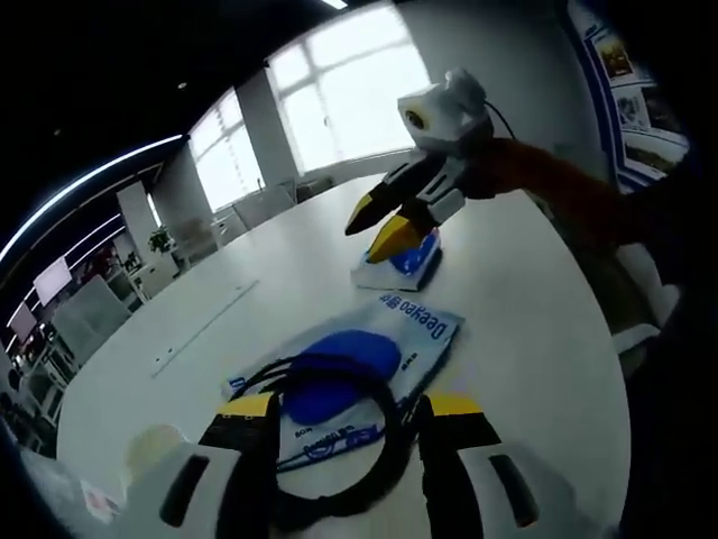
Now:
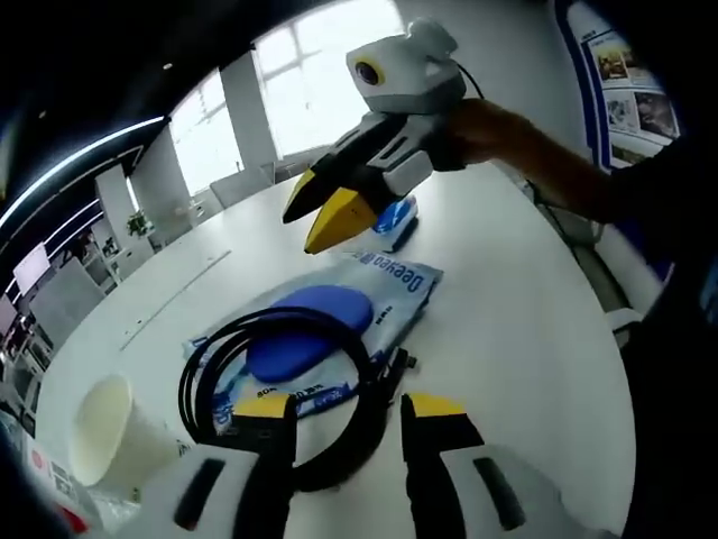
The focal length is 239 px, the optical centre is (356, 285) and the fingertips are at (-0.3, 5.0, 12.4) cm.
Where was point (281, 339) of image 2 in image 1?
[314, 386]
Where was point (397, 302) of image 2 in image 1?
[422, 349]
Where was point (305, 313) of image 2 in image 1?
[336, 362]
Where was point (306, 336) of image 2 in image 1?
[337, 383]
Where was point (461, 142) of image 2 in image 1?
[491, 177]
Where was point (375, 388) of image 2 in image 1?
[399, 430]
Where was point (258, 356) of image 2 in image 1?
[294, 400]
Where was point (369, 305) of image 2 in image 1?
[396, 351]
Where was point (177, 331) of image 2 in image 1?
[211, 366]
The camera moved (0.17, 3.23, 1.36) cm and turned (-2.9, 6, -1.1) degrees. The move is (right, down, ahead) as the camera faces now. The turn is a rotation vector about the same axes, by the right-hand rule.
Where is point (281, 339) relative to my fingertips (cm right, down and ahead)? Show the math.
Same point in image 1: (314, 386)
Lens distortion: too large to triangulate
Estimated depth: about 17.6 cm
Right of the camera: about -5.8 cm
Down from the camera: about 4.2 cm
From the fingertips = (right, down, depth) - fingertips = (-5.8, 4.2, 17.6) - (-0.3, 5.0, 12.4) = (-5.5, -0.8, 5.2) cm
Between the fingers? no
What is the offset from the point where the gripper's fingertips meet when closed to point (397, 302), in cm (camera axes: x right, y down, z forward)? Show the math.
Same point in image 1: (422, 349)
Lens distortion: too large to triangulate
Estimated depth: about 18.9 cm
Right of the camera = (x - centre x) * depth / focal length = (397 - 356) * 18.9 / 239 = 3.2 cm
Down from the camera = (y - centre y) * depth / focal length = (302 - 285) * 18.9 / 239 = 1.3 cm
From the fingertips = (right, down, depth) - fingertips = (3.2, 1.3, 18.9) - (-0.3, 5.0, 12.4) = (3.5, -3.7, 6.5) cm
Between the fingers? no
